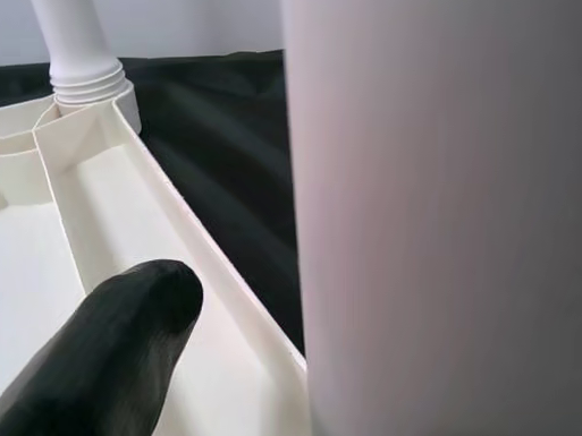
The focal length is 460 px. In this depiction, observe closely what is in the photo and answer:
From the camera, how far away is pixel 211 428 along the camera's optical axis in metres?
0.165

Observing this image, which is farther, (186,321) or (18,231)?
(18,231)

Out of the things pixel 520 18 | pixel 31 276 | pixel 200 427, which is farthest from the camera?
pixel 31 276

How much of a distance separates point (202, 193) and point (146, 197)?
0.123ft

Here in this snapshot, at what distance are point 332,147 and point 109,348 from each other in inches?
1.69

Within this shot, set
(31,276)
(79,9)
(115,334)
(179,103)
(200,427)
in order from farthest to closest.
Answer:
(179,103), (79,9), (31,276), (200,427), (115,334)

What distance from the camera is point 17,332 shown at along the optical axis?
0.210 m

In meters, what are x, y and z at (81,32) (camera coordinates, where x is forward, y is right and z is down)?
(0.321, -0.146, -0.129)

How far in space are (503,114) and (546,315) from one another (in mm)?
25

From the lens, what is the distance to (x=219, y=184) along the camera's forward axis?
1.073ft

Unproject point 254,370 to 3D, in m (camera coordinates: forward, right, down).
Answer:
(0.180, -0.015, 0.061)

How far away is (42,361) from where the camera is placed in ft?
0.205

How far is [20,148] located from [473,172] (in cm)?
33.5

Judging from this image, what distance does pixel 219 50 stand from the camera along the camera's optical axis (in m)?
0.470

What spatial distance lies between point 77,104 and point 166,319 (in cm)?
29.4

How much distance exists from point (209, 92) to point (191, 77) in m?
0.025

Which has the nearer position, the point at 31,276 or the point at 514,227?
the point at 514,227

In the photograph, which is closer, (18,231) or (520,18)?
(520,18)

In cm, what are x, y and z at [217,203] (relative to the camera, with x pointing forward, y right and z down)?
(30.1, -4.9, -0.9)

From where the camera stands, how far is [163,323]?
0.252ft

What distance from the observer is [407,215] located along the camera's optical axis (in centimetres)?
5.0

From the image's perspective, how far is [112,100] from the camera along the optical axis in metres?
0.345

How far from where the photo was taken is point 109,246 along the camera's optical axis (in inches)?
10.22
